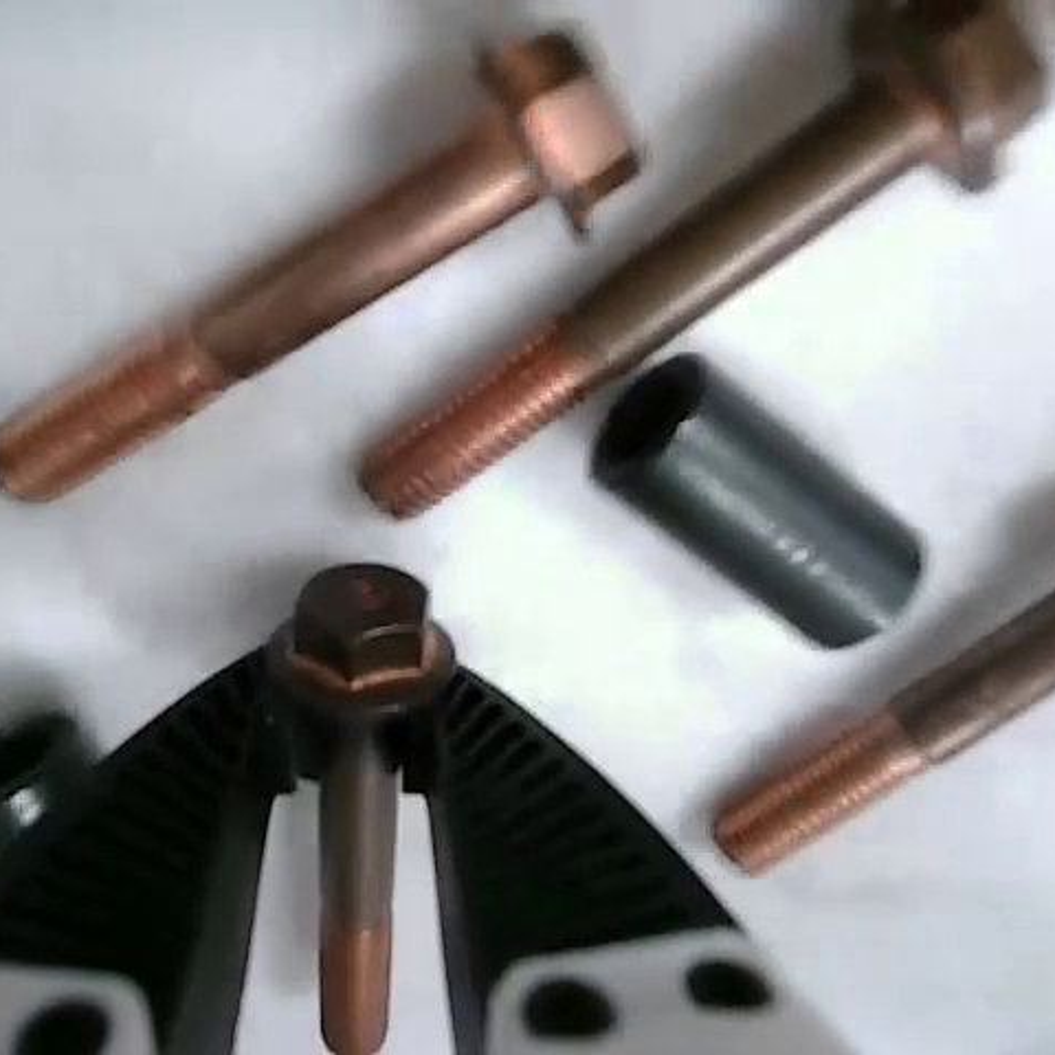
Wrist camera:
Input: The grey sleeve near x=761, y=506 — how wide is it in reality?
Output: 1.6 centimetres.
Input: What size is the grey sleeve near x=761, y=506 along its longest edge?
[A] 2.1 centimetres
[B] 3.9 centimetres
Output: B
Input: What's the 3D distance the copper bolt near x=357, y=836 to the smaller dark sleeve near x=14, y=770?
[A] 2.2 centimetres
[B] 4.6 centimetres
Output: B
